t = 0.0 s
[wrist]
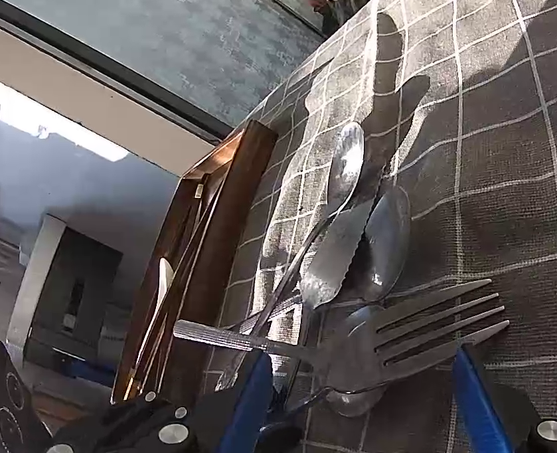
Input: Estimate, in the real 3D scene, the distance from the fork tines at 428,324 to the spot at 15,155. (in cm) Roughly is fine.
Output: 102
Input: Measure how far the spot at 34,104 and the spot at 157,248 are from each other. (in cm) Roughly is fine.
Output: 52
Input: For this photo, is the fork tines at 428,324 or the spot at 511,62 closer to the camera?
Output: fork tines at 428,324
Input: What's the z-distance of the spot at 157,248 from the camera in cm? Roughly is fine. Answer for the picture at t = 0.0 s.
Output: 46
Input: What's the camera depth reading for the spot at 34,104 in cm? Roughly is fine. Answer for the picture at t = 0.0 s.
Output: 71
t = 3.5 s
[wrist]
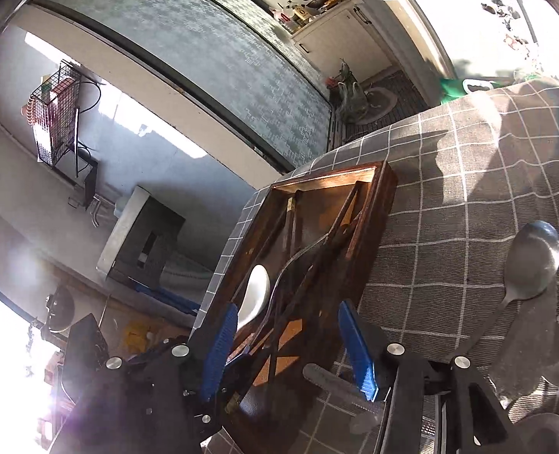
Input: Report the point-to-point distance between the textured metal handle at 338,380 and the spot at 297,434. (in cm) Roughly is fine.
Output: 7
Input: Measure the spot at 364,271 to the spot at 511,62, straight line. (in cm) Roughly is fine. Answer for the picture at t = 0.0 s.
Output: 12
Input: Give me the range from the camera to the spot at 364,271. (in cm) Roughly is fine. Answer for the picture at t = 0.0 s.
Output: 18
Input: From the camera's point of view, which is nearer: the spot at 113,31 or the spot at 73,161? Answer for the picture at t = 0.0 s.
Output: spot at 73,161
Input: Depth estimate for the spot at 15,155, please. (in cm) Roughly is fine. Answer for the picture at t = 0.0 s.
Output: 83
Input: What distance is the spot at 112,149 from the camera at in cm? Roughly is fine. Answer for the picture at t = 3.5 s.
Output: 67
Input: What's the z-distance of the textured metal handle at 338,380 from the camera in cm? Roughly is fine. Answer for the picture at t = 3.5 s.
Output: 12
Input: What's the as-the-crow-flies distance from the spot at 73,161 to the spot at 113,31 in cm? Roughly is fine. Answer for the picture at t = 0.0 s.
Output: 40
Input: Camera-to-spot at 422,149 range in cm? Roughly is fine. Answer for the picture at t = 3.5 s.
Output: 20
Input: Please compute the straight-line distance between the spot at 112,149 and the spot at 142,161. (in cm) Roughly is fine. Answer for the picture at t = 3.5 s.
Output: 15
